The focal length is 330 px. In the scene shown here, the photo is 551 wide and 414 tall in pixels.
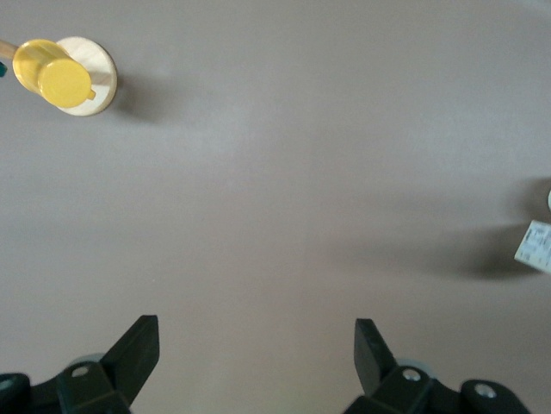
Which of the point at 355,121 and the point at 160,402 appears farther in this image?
the point at 160,402

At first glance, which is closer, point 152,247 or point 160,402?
point 152,247

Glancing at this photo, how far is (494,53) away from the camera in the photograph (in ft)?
1.77

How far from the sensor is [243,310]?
0.63 m

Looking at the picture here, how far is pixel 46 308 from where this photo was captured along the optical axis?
65.3 cm

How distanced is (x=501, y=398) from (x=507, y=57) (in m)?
0.62

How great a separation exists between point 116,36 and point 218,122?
0.754ft

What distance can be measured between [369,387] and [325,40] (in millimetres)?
555

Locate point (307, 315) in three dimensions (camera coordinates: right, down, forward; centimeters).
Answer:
(5.5, 19.4, 61.9)

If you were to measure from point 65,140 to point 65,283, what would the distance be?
27.4 cm

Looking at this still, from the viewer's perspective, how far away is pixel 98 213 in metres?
0.62

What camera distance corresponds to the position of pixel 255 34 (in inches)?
22.03

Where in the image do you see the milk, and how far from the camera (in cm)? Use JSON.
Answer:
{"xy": [537, 246], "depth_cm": 54.0}

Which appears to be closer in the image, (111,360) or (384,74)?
(111,360)

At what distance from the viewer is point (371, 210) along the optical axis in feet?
1.92

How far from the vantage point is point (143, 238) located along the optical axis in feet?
2.04

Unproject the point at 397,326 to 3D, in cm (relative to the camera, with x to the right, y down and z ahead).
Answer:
(21.9, 21.2, 61.0)

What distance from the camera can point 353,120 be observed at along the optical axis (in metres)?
0.57
